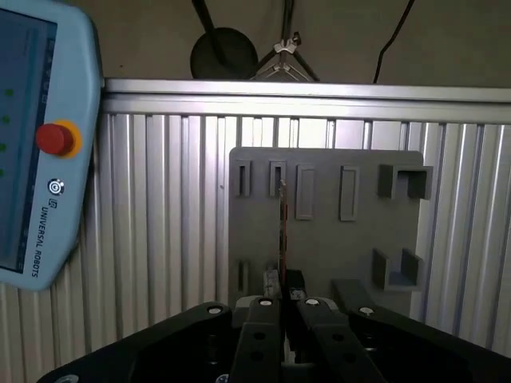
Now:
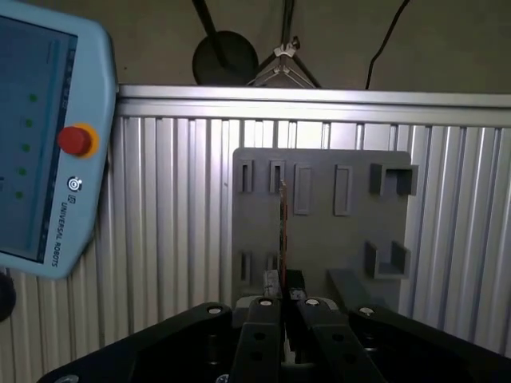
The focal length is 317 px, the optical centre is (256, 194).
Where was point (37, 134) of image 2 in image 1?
[14, 132]
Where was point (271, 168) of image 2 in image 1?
[271, 170]
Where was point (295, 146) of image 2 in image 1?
[297, 145]
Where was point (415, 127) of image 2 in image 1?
[428, 124]
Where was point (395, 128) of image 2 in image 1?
[406, 125]
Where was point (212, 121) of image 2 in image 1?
[207, 118]
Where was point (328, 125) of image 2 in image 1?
[333, 123]
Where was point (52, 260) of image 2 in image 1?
[32, 270]
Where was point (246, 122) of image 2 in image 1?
[244, 119]
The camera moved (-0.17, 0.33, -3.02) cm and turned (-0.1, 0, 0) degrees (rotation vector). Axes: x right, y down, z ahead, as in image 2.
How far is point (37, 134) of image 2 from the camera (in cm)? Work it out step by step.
In image 1: (14, 132)
Lens distortion: small
Without the rotation = (14, 132) rotated by (0.1, 0, 0) degrees = (14, 131)
Disparity in x = 14 - 37 = -23 px
Pixels from centre = 14 - 256 = -242 px
Depth = (focal length * move right - pixels from centre * move ahead) / disparity = (317 * (-0.17) - (-242) * (-3.02)) / (-23) = (-53.89 - 730.84) / (-23) = -784.73 / (-23) = 34.1 cm
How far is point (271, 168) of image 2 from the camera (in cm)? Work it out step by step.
In image 1: (271, 170)
Lens distortion: small
Without the rotation = (271, 170) rotated by (0.1, 0, 0) degrees = (271, 169)
Disparity in y = 169 - 168 = 1 px, too small to triangulate
Depth ~ 35.1 cm
